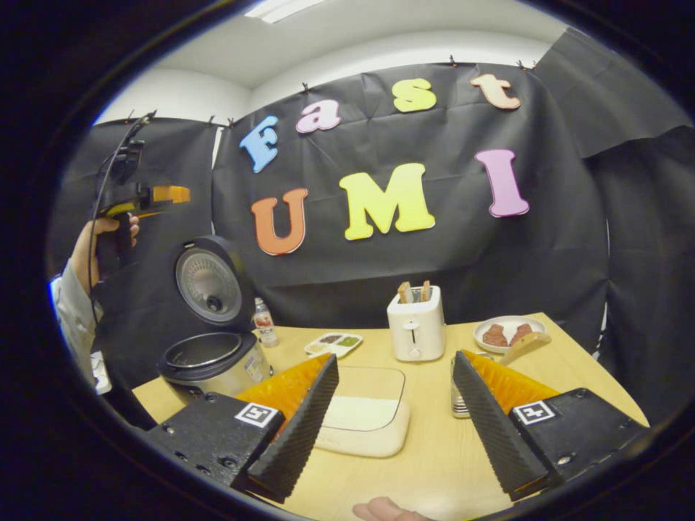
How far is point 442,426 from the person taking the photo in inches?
10.04

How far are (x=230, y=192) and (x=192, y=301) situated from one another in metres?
0.833

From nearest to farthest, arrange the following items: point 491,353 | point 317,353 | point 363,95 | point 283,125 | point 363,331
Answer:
point 491,353
point 317,353
point 363,331
point 363,95
point 283,125

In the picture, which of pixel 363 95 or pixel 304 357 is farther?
pixel 363 95

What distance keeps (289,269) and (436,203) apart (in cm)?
67.3

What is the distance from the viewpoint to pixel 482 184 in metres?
0.719

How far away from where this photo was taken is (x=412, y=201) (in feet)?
2.715

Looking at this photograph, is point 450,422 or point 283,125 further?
point 283,125

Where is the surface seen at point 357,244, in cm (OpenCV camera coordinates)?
(4.0, -7.1, 90.2)

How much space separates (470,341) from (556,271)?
1.769 ft

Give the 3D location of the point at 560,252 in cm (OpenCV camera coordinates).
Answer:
(81.6, -4.2, 62.5)

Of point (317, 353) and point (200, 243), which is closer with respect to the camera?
point (200, 243)

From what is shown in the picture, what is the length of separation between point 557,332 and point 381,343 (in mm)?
509

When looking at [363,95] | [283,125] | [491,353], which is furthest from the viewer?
[283,125]

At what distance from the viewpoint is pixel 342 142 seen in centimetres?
90.2

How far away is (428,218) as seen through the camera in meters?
0.809

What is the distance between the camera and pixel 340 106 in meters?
0.890

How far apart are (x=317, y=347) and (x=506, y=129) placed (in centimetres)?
116.7

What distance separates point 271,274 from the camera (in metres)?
1.028

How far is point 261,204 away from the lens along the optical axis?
1.033 m

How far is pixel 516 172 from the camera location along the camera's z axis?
659mm

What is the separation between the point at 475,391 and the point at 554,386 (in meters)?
0.375

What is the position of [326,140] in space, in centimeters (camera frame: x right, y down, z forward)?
(-12.1, -60.6, 92.4)
